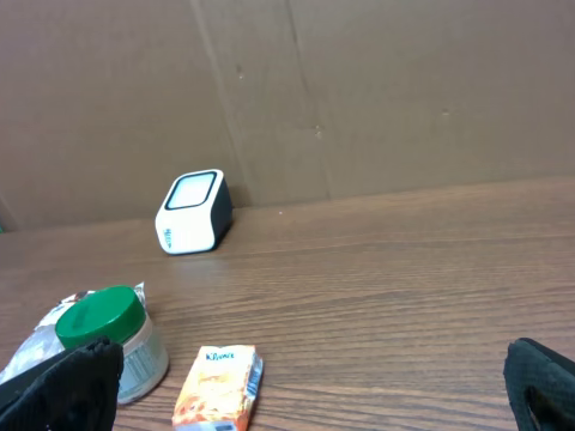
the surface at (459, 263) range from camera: 40.8 cm.
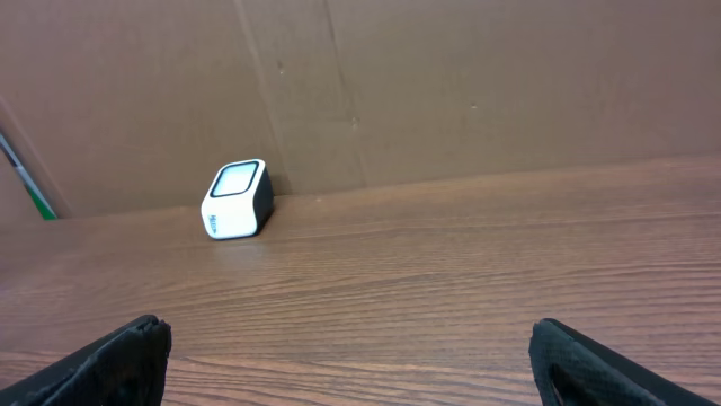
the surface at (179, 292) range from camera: 47.3 cm.
